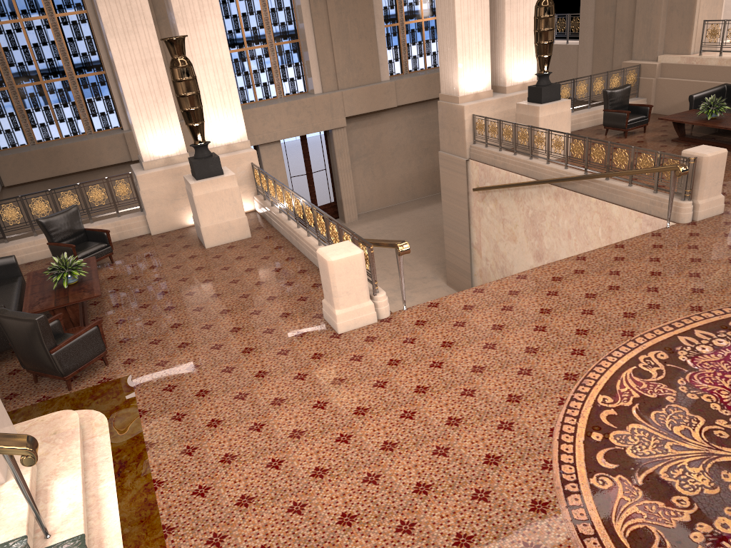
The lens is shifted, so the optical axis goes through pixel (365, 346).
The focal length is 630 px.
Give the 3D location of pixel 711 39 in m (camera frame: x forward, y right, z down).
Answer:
(12.55, 6.90, -6.12)

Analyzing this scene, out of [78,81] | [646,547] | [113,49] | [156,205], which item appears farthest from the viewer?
[78,81]

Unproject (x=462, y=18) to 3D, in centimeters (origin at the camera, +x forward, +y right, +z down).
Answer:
(1108, 172, -577)

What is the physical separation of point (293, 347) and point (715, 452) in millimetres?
3781

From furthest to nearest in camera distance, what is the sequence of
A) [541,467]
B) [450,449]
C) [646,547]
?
[450,449] → [541,467] → [646,547]

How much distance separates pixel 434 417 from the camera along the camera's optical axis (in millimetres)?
5036

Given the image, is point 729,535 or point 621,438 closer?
point 729,535

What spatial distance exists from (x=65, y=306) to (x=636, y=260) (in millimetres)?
6434

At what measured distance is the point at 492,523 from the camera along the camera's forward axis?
3993 mm

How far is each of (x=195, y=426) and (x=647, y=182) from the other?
25.2 feet

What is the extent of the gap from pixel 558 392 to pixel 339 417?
5.90ft

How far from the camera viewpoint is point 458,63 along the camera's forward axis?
11388 millimetres

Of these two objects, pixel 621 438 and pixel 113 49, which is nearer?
pixel 621 438

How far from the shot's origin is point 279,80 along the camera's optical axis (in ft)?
56.7

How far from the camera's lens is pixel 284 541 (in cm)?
408

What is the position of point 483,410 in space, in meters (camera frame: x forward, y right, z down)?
(5.03, 0.95, 0.52)

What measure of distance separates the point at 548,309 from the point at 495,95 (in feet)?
23.6

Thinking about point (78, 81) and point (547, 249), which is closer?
point (547, 249)

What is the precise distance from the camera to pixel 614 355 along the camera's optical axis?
5499mm

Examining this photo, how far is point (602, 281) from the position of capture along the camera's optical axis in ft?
22.2

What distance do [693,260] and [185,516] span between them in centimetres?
590

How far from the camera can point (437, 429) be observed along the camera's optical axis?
4.89 m

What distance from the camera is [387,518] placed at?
4.14 m
